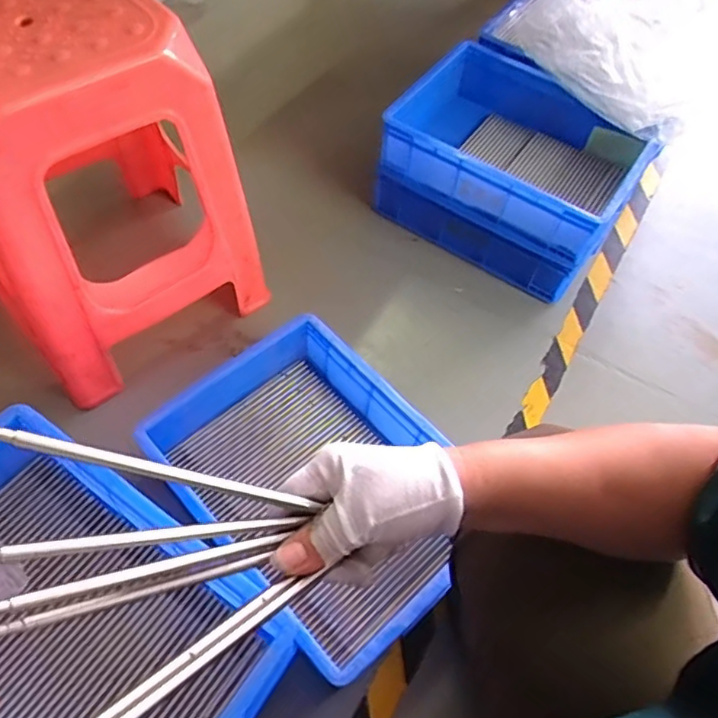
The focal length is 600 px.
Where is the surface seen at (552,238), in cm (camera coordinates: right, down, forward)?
(30.7, -19.0, 95.2)

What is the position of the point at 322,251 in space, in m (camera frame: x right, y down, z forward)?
(-0.073, -0.215, 1.205)

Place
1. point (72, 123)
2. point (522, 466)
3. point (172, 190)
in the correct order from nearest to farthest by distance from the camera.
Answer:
point (522, 466), point (72, 123), point (172, 190)

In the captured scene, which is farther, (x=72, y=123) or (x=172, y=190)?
(x=172, y=190)

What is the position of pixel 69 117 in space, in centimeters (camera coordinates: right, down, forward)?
(-29.7, -24.8, 61.7)

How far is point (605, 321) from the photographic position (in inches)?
40.99

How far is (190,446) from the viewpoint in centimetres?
83.2

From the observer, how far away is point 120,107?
643 mm

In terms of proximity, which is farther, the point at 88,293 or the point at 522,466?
the point at 88,293

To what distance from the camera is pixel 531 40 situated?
1032 mm

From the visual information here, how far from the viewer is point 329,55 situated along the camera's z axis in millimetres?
1321

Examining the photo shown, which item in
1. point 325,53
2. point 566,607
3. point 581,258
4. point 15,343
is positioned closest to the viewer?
point 566,607

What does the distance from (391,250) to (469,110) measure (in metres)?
0.300

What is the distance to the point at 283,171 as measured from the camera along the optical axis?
1.264 metres

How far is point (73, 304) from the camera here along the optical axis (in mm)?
757

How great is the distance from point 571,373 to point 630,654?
0.619 meters

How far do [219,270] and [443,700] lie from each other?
0.644 metres

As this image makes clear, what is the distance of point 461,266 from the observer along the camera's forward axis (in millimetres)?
1094

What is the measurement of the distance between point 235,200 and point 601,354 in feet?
2.091

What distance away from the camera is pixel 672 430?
0.406 m

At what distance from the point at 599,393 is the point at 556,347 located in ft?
0.336

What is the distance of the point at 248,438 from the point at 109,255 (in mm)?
564

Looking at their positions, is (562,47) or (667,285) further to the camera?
(667,285)
